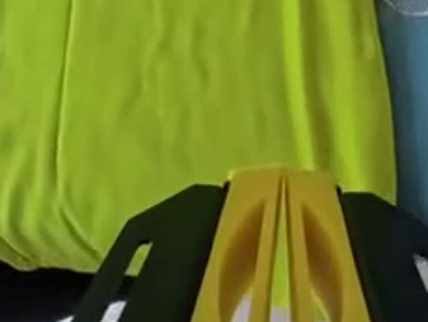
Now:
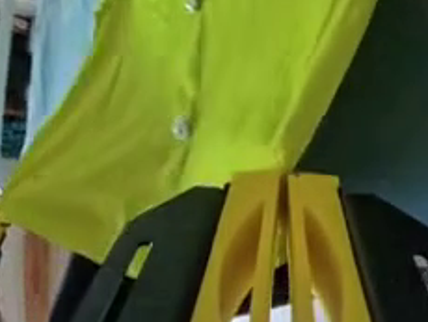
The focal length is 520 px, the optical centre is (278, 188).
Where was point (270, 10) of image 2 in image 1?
out of view
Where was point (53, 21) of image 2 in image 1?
out of view
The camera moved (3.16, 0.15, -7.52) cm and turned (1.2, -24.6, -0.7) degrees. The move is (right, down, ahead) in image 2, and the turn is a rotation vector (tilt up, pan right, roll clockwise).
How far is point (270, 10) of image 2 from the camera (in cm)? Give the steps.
In image 1: out of view, so can't triangulate
Depth by eye ≈ 43.9 cm
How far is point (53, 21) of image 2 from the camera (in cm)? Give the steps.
In image 1: out of view, so can't triangulate
Depth by eye ≈ 116.7 cm
